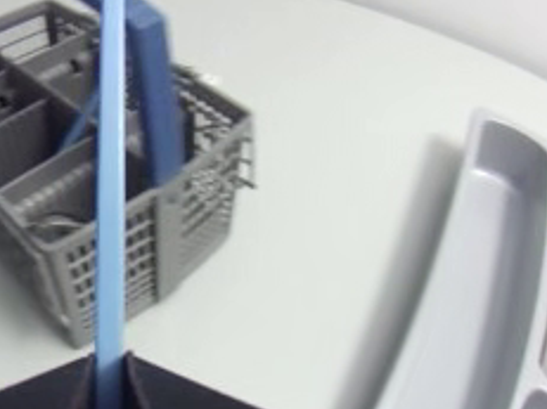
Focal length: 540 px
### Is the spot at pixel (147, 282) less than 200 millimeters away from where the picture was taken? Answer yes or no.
No

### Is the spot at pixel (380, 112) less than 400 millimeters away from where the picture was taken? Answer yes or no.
No

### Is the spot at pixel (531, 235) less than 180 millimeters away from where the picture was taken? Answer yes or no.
No

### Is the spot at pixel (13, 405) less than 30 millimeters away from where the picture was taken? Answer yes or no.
No

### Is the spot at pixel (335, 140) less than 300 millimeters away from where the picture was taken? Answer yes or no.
No

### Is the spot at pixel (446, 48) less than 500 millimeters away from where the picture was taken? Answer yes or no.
No

